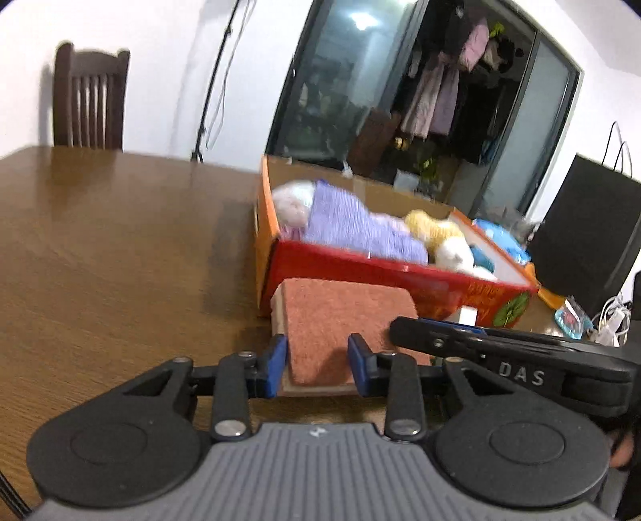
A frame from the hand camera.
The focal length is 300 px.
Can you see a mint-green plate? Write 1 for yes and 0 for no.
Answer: 0
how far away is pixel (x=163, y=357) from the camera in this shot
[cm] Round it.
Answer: 17
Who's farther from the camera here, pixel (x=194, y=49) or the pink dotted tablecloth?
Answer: Can't see any pink dotted tablecloth
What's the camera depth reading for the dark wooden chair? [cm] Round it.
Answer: 53
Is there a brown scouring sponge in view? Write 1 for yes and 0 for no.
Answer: 1
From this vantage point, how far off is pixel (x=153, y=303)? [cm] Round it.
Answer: 20
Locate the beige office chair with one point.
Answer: Not visible
